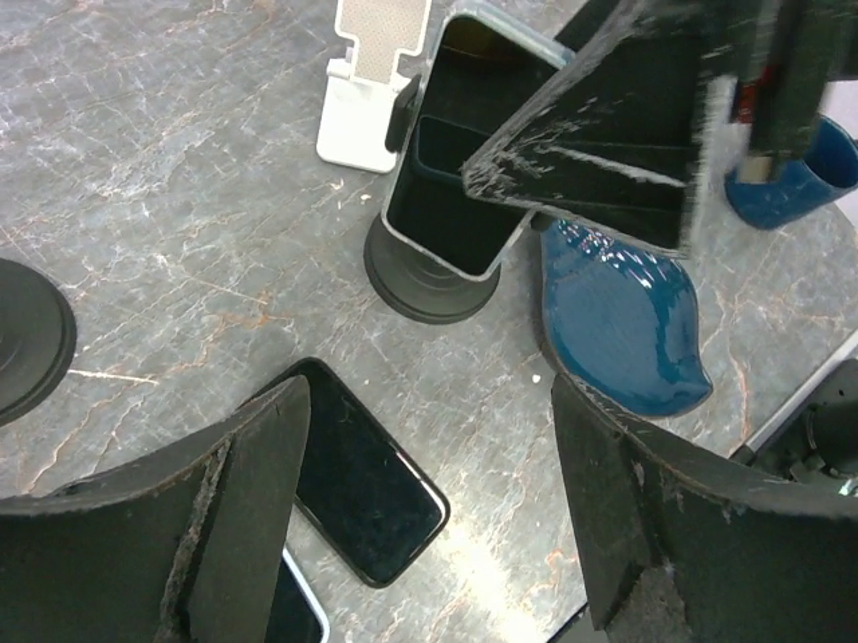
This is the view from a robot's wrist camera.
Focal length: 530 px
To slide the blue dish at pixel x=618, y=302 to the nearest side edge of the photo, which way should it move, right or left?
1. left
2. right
2.
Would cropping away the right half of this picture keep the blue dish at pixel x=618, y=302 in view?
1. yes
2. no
2.
